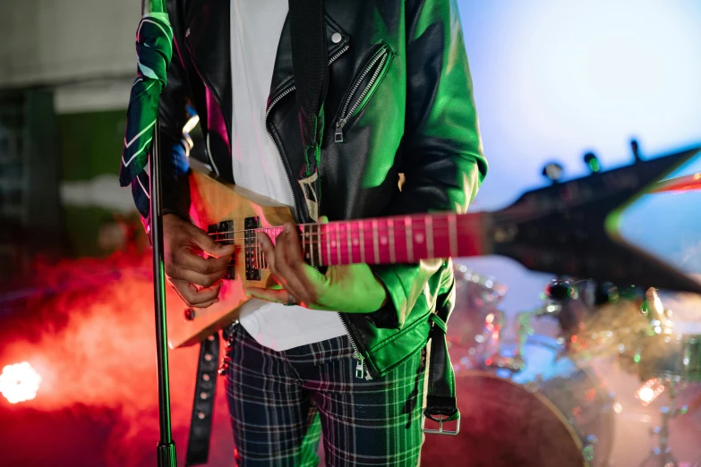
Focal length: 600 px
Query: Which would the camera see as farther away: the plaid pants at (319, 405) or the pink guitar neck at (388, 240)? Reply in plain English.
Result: The farther one is the plaid pants.
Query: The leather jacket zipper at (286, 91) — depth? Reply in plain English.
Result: 110.8 cm from the camera.
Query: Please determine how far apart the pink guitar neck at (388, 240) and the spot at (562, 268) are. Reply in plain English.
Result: My estimate is 24.6 cm.
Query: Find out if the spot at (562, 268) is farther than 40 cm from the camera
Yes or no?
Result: yes
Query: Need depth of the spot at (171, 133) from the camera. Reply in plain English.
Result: Its depth is about 131.0 cm.
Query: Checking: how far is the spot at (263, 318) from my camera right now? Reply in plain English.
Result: The camera is 114.3 cm from the spot at (263, 318).
